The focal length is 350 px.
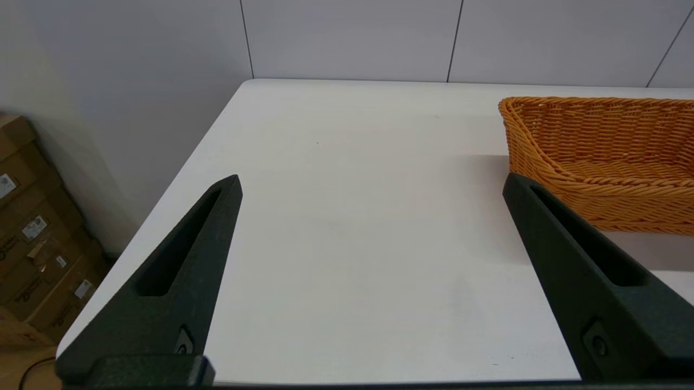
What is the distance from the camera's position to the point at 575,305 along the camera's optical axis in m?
0.085

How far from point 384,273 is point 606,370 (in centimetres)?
27.5

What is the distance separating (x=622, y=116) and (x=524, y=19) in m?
0.273

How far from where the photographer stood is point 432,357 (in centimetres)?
28.4

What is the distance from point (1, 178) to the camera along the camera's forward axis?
743mm

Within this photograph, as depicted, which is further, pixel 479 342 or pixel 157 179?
pixel 157 179

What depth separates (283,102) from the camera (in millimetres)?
616

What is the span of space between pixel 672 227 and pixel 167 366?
499mm

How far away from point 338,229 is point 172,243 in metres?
0.306

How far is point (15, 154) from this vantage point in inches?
30.25

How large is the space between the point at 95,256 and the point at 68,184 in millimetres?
245

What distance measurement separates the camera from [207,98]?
71.2 cm

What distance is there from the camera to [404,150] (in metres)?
0.515

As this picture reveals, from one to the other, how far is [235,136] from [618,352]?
20.73 inches

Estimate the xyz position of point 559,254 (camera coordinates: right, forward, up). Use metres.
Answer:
(0.054, 0.091, -0.014)

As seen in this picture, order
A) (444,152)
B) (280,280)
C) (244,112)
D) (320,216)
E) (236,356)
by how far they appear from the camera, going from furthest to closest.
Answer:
(244,112), (444,152), (320,216), (280,280), (236,356)

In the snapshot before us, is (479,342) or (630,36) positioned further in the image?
(630,36)

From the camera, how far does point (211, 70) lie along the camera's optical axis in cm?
67.4

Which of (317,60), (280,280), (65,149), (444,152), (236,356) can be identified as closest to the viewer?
(236,356)

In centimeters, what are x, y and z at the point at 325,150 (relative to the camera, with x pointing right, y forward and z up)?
(-3.9, 50.6, 7.1)

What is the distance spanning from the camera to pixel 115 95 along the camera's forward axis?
70.8 centimetres

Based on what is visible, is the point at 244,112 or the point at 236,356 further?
the point at 244,112

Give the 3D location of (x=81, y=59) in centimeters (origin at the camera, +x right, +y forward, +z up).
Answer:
(-51.9, 66.3, 26.8)
